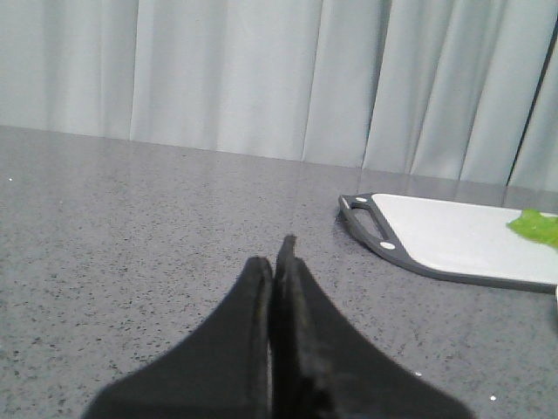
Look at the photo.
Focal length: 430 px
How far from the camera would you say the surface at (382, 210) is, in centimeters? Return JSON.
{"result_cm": 55.2}
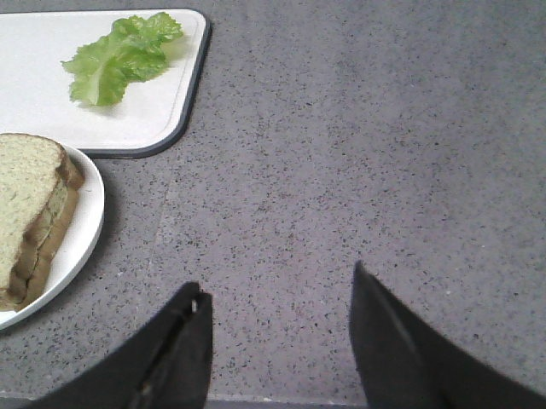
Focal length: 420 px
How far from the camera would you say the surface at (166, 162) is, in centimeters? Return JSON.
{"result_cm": 38.6}
